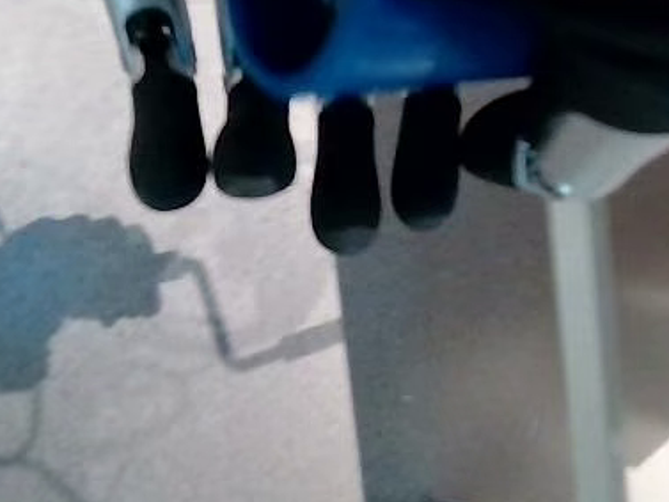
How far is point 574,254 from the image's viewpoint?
0.431m

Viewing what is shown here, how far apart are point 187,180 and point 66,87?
330mm

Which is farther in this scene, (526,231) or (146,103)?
(526,231)

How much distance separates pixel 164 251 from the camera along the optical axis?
43.2 cm

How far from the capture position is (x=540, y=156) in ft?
0.325

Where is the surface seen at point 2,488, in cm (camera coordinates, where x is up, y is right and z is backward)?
(-16.0, -22.3, -37.0)

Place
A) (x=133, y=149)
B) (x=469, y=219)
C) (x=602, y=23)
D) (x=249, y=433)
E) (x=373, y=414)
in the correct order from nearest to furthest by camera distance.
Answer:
1. (x=602, y=23)
2. (x=133, y=149)
3. (x=249, y=433)
4. (x=373, y=414)
5. (x=469, y=219)

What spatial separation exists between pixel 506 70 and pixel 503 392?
0.638 meters

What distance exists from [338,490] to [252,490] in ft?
0.306

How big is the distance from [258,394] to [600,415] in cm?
27.3

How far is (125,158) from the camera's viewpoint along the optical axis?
0.413 m

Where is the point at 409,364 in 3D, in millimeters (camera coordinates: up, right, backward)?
(-118, 78, -584)

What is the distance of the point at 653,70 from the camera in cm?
6.9

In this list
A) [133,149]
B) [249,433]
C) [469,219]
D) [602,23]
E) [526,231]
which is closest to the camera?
[602,23]

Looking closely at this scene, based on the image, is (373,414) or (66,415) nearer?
(66,415)

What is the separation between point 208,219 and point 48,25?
0.572 feet

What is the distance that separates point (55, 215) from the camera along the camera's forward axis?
38.6 cm

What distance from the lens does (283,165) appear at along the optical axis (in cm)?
12.3

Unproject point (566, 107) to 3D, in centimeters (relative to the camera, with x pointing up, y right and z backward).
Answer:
(2.2, 3.5, -8.6)

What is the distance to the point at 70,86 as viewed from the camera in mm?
389

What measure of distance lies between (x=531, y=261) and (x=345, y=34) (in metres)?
0.672

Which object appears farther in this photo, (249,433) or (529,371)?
(529,371)

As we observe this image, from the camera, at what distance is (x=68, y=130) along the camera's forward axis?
0.389 metres
